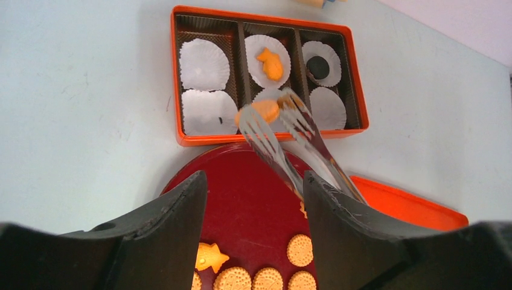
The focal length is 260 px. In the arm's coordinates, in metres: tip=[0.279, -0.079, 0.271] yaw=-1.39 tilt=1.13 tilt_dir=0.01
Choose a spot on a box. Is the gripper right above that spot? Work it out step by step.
Box: at (206, 140)
Going straight down, the gripper lands at: (197, 194)
Gap right in the picture ≈ 0.003 m
Gap up in the picture ≈ 0.071 m
Picture right, in the arm's axes = (cos(yaw), sin(yaw)) = (cos(-1.39), sin(-1.39)) = (0.180, -0.984)
Picture up, in the arm's axes = (-sin(yaw), cos(yaw)) = (0.984, 0.180)
Move = gap right × picture right + gap up × picture up = 0.003 × (0.180, -0.984) + 0.071 × (0.984, 0.180) = (0.070, 0.010) m
Goal = tip + move = (0.279, -0.079) + (0.070, 0.010) = (0.349, -0.069) m
Distance to move = √(0.070² + 0.010²) = 0.071 m
Lined up (within 0.02 m)? 0.071 ≥ 0.02, so no
